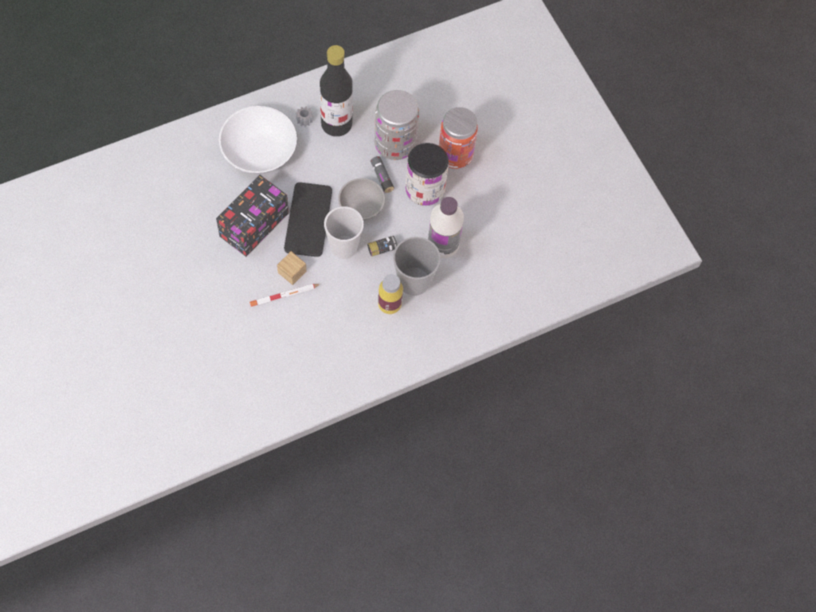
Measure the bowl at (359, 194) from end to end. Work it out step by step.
Actual span ≈ 8.4 cm
Edges: (343, 185), (382, 208)
Apparent span = √((382 − 343)² + (208 − 185)²) = 45 px
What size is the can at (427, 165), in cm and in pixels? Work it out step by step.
Actual span ≈ 12.1 cm
Edges: (424, 205), (429, 142)
Apparent span = √((429 − 424)² + (205 − 142)²) = 63 px
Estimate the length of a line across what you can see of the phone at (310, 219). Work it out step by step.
Actual span ≈ 6.4 cm
Edges: (289, 216), (324, 221)
Apparent span = √((324 − 289)² + (221 − 216)²) = 35 px
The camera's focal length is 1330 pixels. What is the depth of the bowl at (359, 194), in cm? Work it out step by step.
Distance from the camera = focal length × actual span ÷ apparent span = 1330 × 8.4 ÷ 45 = 248.3 cm
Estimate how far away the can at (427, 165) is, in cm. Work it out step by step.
Distance from the camera = focal length × actual span ÷ apparent span = 1330 × 12.1 ÷ 63 = 255.4 cm
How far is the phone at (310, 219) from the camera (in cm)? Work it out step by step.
Distance from the camera = focal length × actual span ÷ apparent span = 1330 × 6.4 ÷ 35 = 243.2 cm
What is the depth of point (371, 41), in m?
3.496
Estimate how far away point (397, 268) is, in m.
2.303
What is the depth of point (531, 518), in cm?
298.7
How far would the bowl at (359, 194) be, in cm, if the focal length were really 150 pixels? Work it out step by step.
Distance from the camera = focal length × actual span ÷ apparent span = 150 × 8.4 ÷ 45 = 28.0 cm
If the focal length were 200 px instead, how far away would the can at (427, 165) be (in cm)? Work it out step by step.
Distance from the camera = focal length × actual span ÷ apparent span = 200 × 12.1 ÷ 63 = 38.4 cm
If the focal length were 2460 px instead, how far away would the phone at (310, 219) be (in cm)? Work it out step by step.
Distance from the camera = focal length × actual span ÷ apparent span = 2460 × 6.4 ÷ 35 = 449.8 cm
